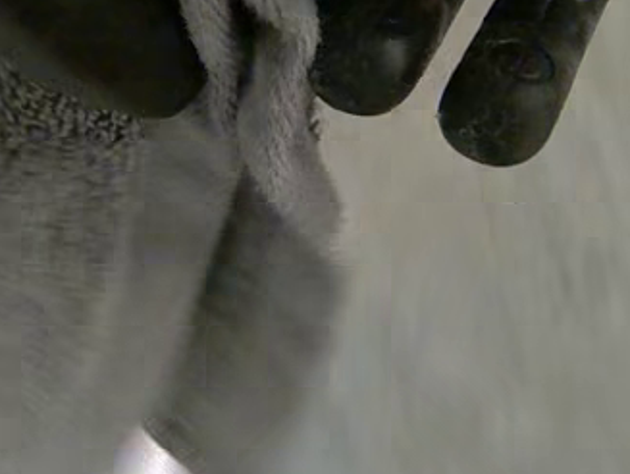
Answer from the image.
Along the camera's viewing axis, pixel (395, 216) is 61.3 centimeters out.
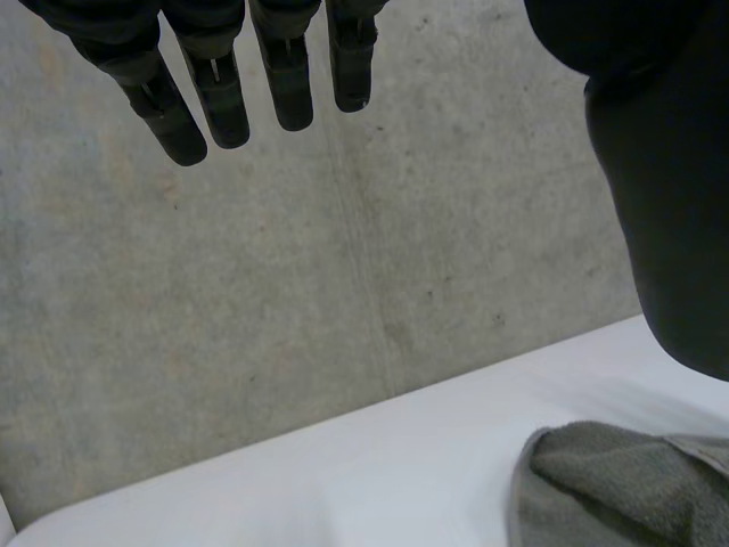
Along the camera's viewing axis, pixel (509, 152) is 74.8 centimeters out.
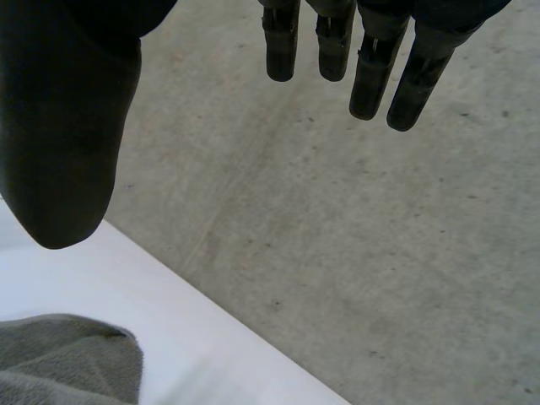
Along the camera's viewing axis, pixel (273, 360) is 62.0 centimeters out.
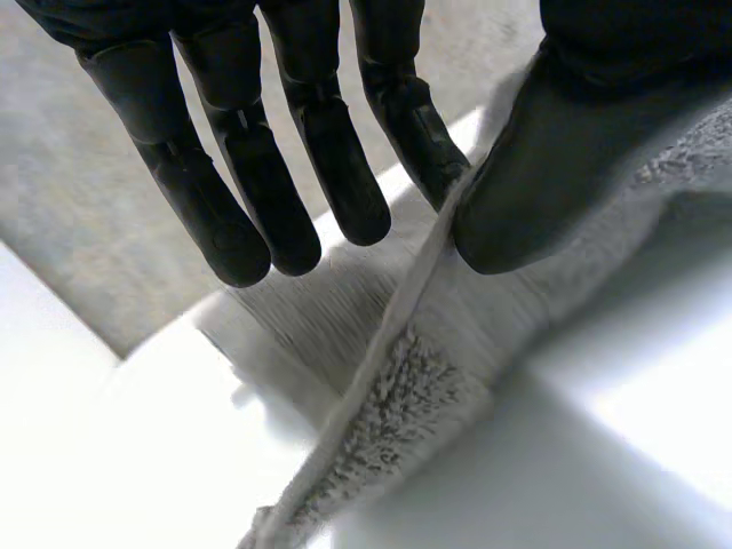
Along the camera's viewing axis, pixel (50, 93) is 56.7 centimeters out.
